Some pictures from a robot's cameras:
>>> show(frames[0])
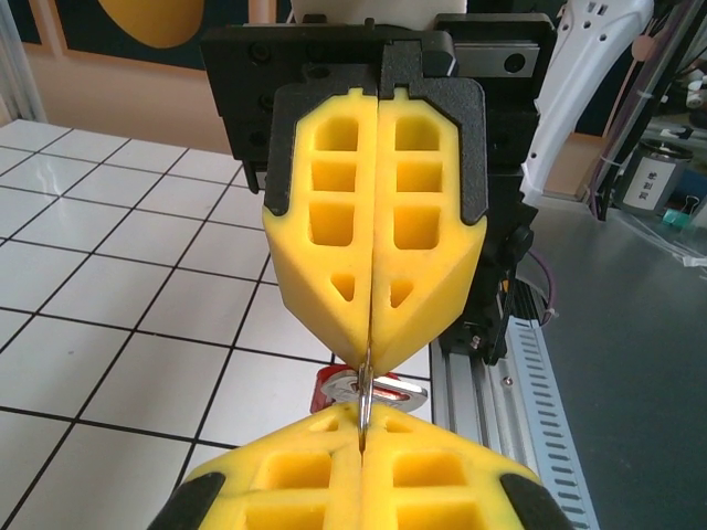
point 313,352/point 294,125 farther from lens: point 313,352
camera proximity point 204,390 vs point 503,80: point 503,80
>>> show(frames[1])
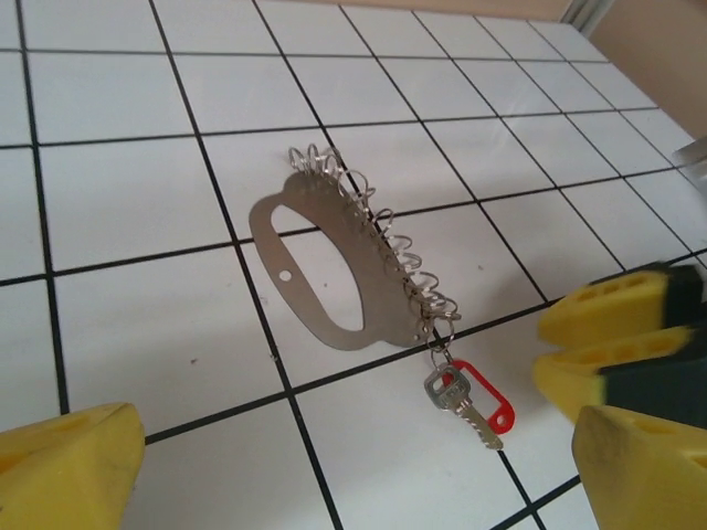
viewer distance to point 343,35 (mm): 452
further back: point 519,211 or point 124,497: point 519,211
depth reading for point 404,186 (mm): 346
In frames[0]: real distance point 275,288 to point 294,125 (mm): 409
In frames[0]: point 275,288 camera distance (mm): 505
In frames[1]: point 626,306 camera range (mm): 216
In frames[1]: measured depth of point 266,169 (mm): 315
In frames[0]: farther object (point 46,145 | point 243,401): point 46,145
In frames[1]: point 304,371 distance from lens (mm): 238
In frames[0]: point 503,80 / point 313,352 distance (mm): 349
